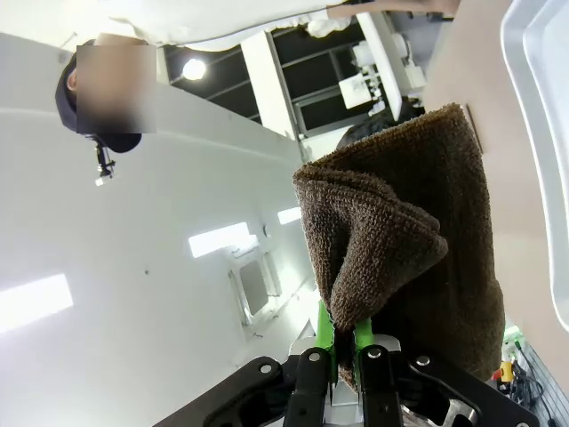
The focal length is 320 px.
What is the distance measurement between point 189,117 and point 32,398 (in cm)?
261.8

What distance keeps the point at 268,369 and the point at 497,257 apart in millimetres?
675

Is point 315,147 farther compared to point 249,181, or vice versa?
point 315,147

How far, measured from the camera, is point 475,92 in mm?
475

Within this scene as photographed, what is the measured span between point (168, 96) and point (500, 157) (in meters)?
2.79

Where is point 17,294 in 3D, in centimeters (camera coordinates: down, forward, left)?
(32.9, 111.9, 120.9)

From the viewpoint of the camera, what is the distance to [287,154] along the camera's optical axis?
5.19 meters

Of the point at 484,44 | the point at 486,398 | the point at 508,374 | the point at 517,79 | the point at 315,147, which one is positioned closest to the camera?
the point at 486,398

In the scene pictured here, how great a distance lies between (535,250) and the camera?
1.241 ft

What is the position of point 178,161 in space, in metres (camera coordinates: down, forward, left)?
(-0.517, 2.583, 0.846)

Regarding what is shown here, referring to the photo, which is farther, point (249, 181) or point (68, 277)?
point (249, 181)

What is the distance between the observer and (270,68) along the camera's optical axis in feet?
17.27

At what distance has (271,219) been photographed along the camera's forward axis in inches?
158.09

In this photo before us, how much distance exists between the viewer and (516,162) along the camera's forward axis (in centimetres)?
39.1

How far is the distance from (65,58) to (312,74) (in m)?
4.56

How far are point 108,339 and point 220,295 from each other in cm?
118.6

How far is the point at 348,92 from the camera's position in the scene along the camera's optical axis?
500.8 cm

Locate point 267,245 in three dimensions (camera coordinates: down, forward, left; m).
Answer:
(0.254, 3.667, 0.142)

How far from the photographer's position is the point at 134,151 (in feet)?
6.95

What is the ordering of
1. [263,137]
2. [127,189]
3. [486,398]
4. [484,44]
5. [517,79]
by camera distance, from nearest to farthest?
[486,398] → [517,79] → [484,44] → [127,189] → [263,137]

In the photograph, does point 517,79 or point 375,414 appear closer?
point 375,414

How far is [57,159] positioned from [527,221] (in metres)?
2.00

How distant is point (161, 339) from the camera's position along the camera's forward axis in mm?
1900
